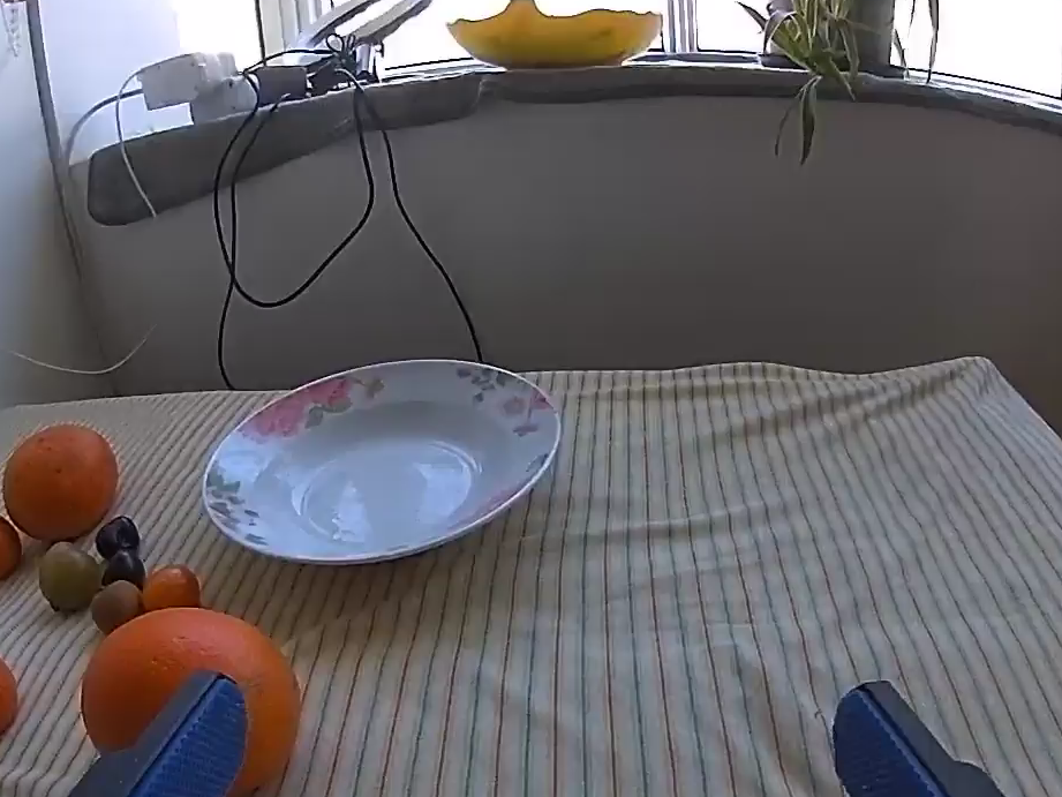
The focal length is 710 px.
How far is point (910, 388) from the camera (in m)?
0.379
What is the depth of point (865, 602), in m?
0.258
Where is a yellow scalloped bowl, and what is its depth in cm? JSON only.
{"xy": [520, 36], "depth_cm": 48.7}
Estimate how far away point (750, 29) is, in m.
1.056
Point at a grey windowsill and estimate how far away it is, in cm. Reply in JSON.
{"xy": [174, 165], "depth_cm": 55.0}
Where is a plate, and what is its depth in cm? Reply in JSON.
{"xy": [392, 457], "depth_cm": 36.7}
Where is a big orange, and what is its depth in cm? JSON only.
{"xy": [142, 660], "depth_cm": 18.5}
